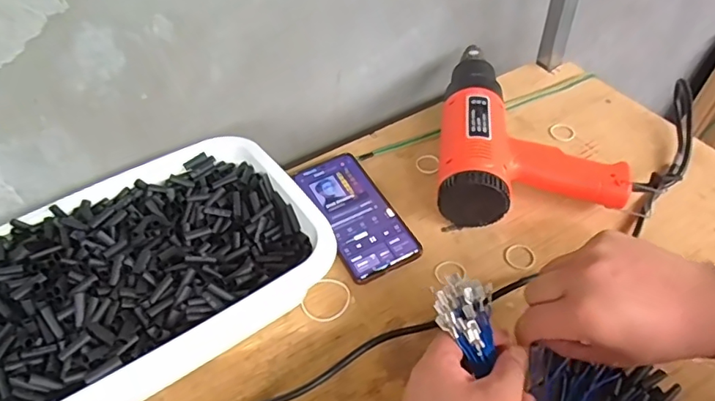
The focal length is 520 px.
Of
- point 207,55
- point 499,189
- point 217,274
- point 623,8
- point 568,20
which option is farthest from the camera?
point 623,8

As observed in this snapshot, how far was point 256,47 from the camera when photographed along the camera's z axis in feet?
1.93

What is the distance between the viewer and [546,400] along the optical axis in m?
0.41

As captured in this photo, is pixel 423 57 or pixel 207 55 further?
pixel 423 57

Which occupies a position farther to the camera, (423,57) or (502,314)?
(423,57)

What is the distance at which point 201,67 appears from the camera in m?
0.56

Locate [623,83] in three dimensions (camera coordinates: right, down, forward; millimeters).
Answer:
(525, -232, 1027)

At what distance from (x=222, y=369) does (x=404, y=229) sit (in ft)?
0.72

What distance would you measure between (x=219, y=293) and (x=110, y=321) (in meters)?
0.08

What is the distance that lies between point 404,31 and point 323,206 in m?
0.27

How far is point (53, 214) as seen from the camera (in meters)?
0.47

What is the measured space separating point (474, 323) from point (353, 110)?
38.8 cm

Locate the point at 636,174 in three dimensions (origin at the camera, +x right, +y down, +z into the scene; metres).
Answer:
(0.317, -0.029, 0.590)

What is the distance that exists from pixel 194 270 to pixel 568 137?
1.513ft

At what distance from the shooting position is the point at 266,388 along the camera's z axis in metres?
0.44

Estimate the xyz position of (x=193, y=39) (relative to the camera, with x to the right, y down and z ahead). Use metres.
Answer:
(-0.169, -0.166, 0.536)

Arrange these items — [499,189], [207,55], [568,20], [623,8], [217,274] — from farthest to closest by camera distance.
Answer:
1. [623,8]
2. [568,20]
3. [207,55]
4. [499,189]
5. [217,274]

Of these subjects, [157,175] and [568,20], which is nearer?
[157,175]

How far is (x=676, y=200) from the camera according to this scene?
0.54 meters

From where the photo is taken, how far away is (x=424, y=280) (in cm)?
50.3

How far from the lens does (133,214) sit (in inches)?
18.67

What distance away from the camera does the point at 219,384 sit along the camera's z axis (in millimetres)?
445

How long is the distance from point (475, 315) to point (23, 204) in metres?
0.46
